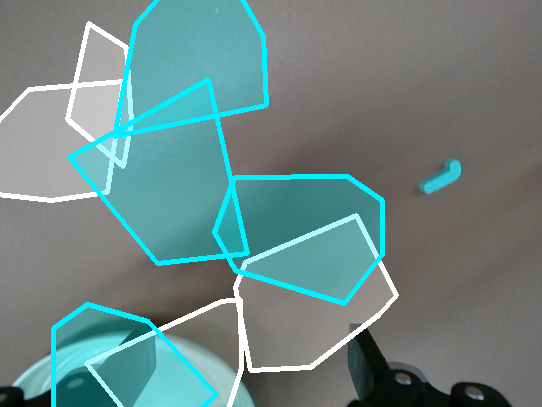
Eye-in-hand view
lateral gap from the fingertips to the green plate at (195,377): left by 5.4 cm
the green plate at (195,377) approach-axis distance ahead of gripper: 9.6 cm
